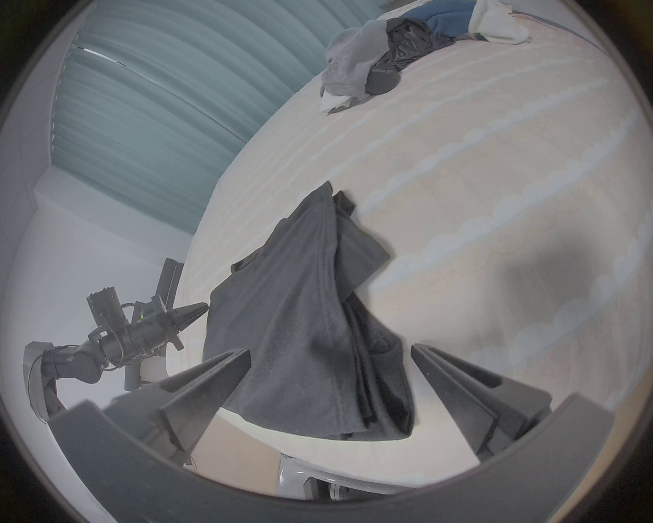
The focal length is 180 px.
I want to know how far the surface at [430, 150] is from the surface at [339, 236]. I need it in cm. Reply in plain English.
Between the surface at [430, 150] and the surface at [339, 236], the distance is 12.0 centimetres.
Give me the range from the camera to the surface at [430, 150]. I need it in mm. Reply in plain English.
From where the picture was taken, the surface at [430, 150] is about 133 millimetres away.
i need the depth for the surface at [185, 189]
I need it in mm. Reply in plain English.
From where the picture was taken, the surface at [185, 189] is about 1530 millimetres away.
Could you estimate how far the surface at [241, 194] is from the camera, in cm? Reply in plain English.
Looking through the camera, the surface at [241, 194] is about 48.3 centimetres away.
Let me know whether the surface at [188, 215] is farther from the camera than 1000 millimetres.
Yes
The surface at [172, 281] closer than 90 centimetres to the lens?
No
